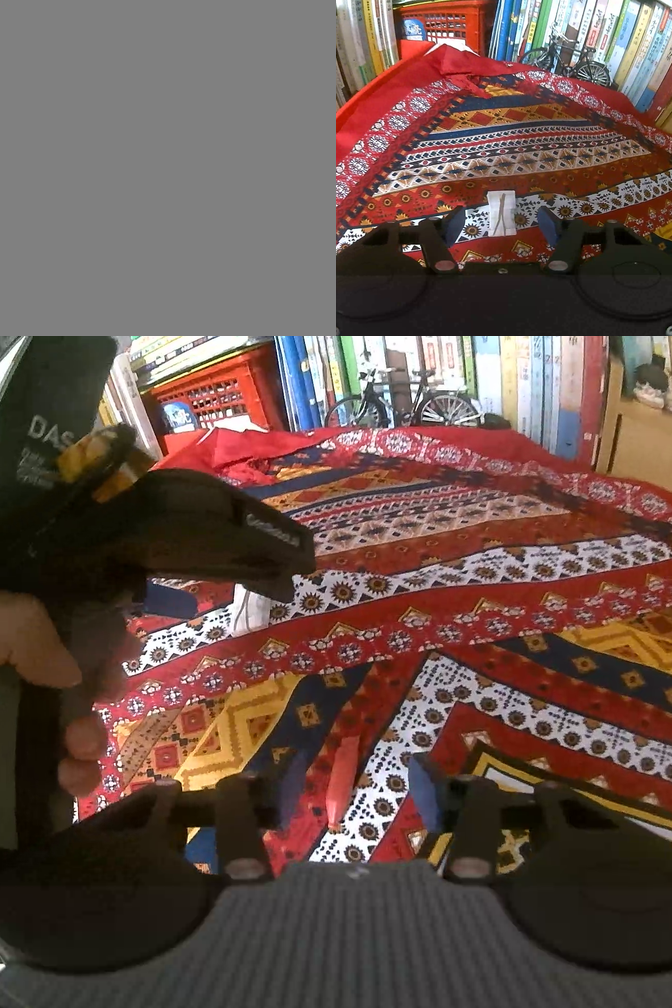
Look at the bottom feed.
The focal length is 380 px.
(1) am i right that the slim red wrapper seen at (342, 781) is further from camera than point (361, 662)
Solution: nope
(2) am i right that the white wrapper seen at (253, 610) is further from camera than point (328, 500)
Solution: nope
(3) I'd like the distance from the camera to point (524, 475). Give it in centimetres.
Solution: 29.6 cm
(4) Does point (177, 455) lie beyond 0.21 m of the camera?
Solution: yep
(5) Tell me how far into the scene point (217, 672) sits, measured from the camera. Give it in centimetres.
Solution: 24.3 cm
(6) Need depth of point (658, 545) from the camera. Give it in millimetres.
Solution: 222 mm
